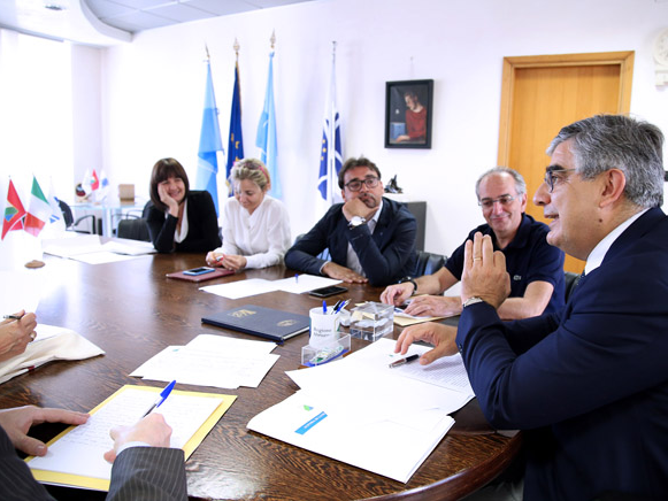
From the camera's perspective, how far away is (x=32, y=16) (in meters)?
5.51

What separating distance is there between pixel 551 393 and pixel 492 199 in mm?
1336

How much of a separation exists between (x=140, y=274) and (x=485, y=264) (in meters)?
1.76

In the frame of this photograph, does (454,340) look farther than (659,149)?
Yes

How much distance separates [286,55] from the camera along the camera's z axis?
5.32 metres

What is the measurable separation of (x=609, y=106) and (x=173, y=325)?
372cm

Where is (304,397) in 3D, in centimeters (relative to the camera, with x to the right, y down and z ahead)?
(-6, 32, 109)

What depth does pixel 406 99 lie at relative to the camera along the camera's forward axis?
14.9ft

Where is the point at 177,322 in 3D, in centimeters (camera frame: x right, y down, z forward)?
(-51, 24, 166)

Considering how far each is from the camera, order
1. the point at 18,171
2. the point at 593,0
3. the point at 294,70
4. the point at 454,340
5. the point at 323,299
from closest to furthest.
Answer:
the point at 454,340 → the point at 323,299 → the point at 593,0 → the point at 294,70 → the point at 18,171

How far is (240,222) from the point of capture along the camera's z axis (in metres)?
3.19

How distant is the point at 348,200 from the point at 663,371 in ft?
6.62

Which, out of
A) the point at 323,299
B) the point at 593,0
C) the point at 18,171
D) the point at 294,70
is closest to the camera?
the point at 323,299

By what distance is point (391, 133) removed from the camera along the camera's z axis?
15.5ft

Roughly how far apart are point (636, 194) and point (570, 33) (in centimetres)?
341

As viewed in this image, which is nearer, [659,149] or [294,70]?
[659,149]

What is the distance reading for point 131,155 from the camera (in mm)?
7038

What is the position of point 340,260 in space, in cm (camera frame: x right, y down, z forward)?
(4, 5, 276)

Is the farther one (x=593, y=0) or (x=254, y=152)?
(x=254, y=152)

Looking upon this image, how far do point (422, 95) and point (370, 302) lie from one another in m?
3.26

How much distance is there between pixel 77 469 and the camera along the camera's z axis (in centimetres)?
85

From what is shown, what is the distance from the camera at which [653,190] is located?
1.01 meters

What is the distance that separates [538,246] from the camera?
201cm
